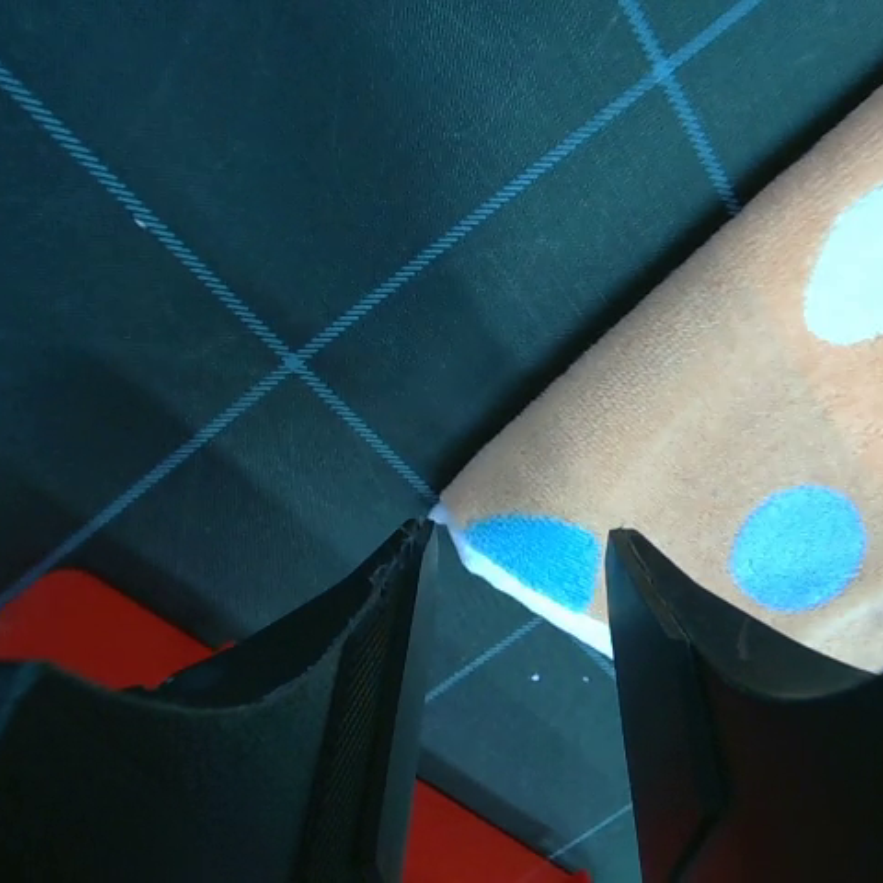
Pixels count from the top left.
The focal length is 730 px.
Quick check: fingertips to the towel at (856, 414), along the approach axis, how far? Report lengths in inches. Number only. 2.1
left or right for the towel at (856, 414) right
